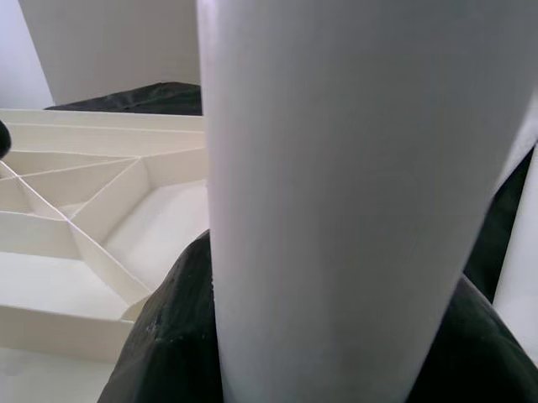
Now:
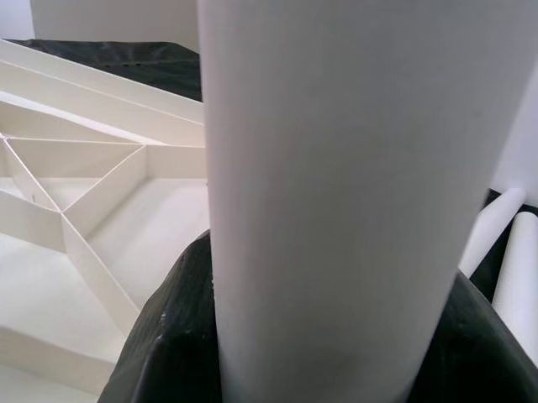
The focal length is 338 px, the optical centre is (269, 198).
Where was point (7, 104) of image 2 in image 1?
[20, 153]
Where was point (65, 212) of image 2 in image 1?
[72, 220]
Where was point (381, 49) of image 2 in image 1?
out of view
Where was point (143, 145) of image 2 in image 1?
[138, 158]
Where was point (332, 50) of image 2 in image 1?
out of view
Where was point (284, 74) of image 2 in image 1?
out of view
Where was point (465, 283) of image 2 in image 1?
on the gripper
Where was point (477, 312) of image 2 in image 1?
on the gripper
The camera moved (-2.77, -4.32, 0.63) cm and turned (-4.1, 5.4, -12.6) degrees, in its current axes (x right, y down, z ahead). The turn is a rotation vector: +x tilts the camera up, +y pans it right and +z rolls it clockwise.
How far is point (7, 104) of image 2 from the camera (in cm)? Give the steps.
Match in image 1: (20, 153)
Lens distortion: small
With the camera's turn undone = (20, 153) rotated by (4.1, -5.4, 12.6) degrees = (-17, 61)
Shift in y = 61 − 104 = -43 px
Pixels from centre = 61 − 198 = -137 px
Depth = (focal length × move down − pixels from centre × move ahead) ÷ shift = (338 × (-4.32) − (-137) × 0.63) ÷ (-43) = (-1460.16 − (-86.31)) ÷ (-43) = -1373.85 ÷ (-43) = 31.9 cm
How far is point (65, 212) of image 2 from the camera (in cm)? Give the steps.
Match in image 1: (72, 220)
Lens distortion: small
With the camera's turn undone = (72, 220) rotated by (4.1, -5.4, 12.6) degrees = (29, 147)
Shift in y = 147 − 212 = -65 px
Pixels from centre = 147 − 198 = -51 px
Depth = (focal length × move down − pixels from centre × move ahead) ÷ shift = (338 × (-4.32) − (-51) × 0.63) ÷ (-65) = (-1460.16 − (-32.13)) ÷ (-65) = -1428.03 ÷ (-65) = 22.0 cm
